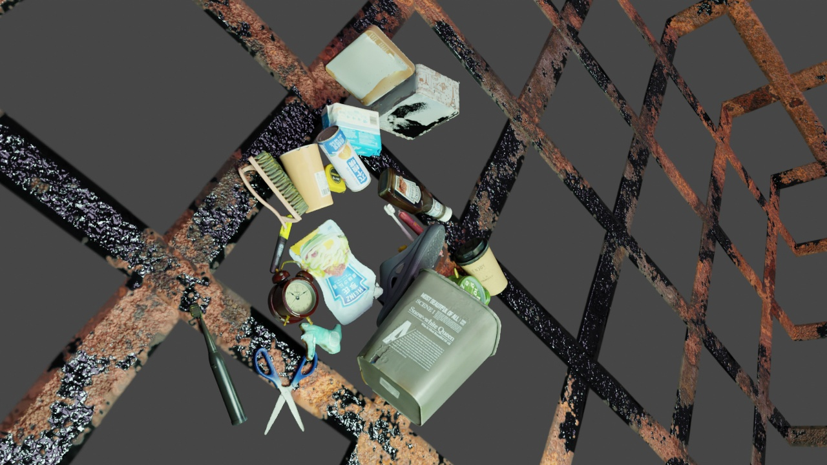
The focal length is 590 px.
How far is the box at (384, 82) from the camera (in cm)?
129.6
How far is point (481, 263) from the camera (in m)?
1.36
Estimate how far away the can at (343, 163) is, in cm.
119.7
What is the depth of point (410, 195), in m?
1.33
